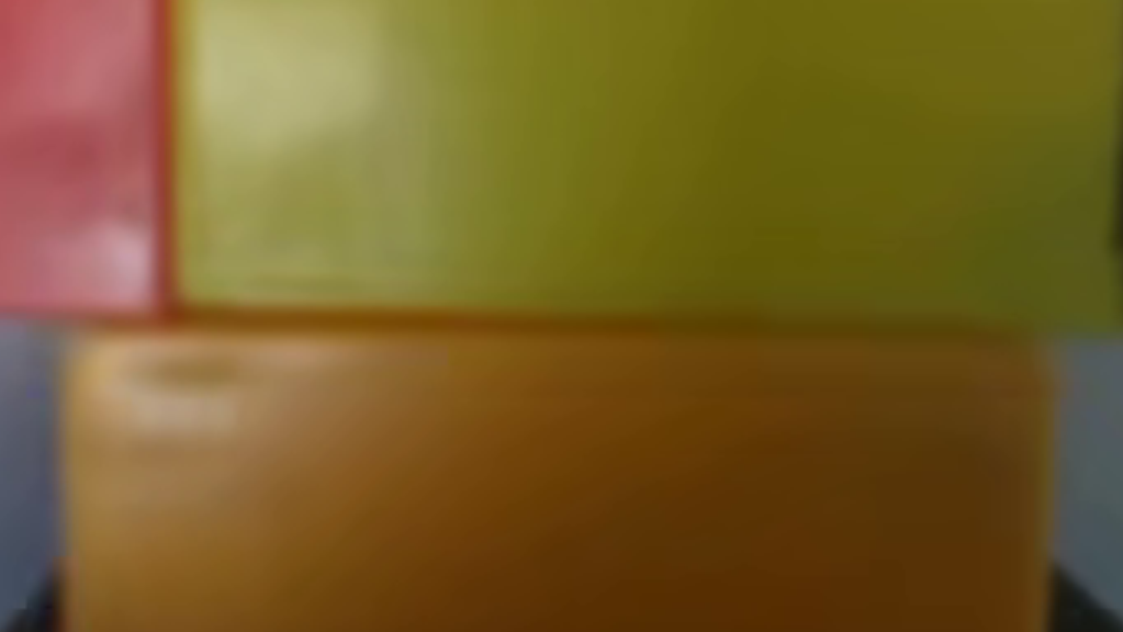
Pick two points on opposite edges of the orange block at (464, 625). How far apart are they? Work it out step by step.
Actual size ≈ 4.0 cm
Edges: (64, 625), (1045, 625)
Size in pixels = 1045 - 64 = 981 px
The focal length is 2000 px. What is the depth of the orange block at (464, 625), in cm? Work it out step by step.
Depth = focal length · actual size / size in pixels = 2000 · 4.0 / 981 = 8.2 cm
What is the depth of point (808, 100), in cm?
7.4
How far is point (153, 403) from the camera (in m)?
0.080
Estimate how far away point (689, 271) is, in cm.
7.5
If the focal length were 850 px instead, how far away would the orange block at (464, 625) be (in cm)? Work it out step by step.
Depth = focal length · actual size / size in pixels = 850 · 4.0 / 981 = 3.5 cm
